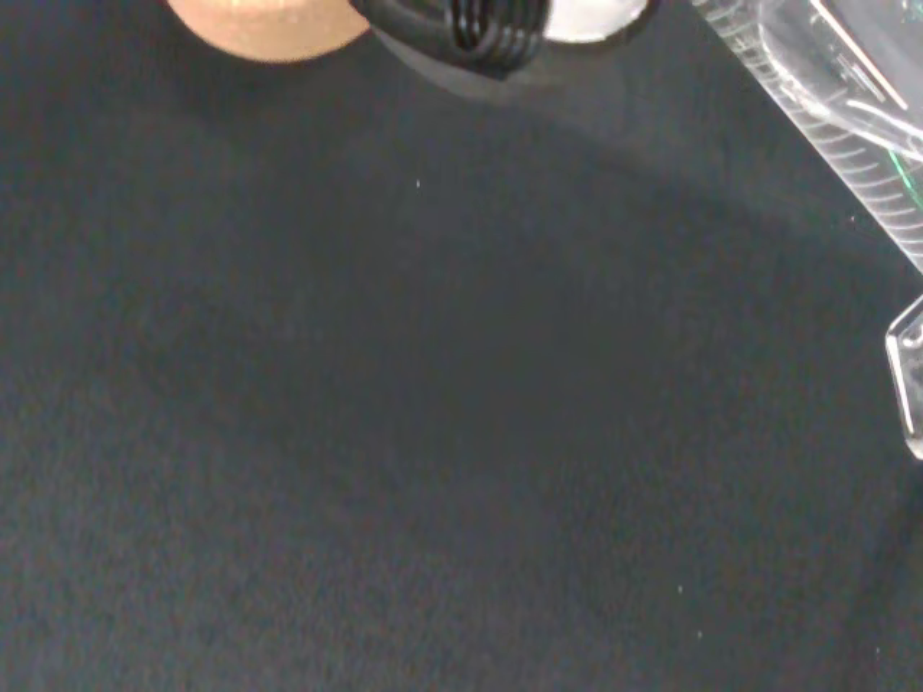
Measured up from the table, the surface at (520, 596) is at 0 inches.
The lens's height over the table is 10 inches.
